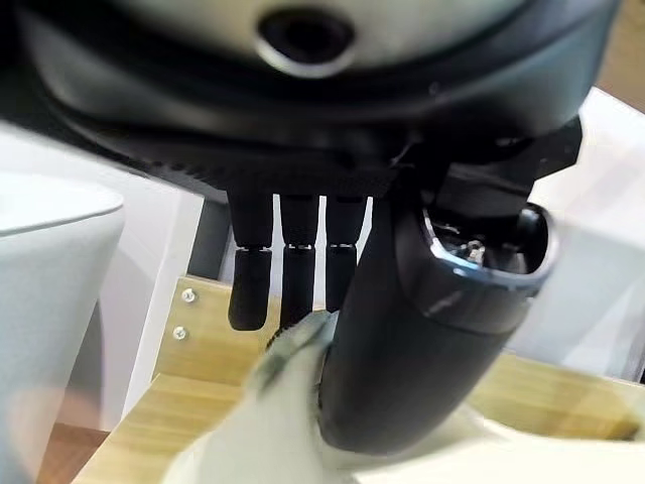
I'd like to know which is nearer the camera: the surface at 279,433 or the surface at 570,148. I'd say the surface at 570,148.
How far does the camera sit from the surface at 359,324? Approximately 2.7 inches.
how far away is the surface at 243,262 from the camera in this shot Looks like 5.4 inches.
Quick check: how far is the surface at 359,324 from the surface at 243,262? It comes to 3.3 inches.
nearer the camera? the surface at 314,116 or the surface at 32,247 Should be the surface at 314,116.
